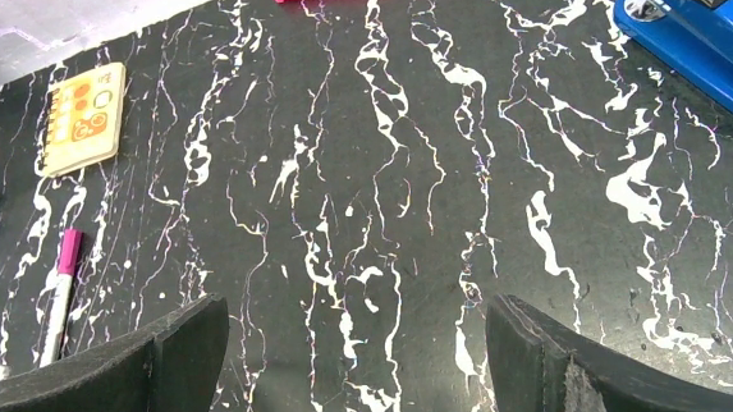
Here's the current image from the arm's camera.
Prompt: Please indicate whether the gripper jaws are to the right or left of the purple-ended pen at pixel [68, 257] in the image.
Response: right

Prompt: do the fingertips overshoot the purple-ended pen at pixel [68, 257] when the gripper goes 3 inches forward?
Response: nope

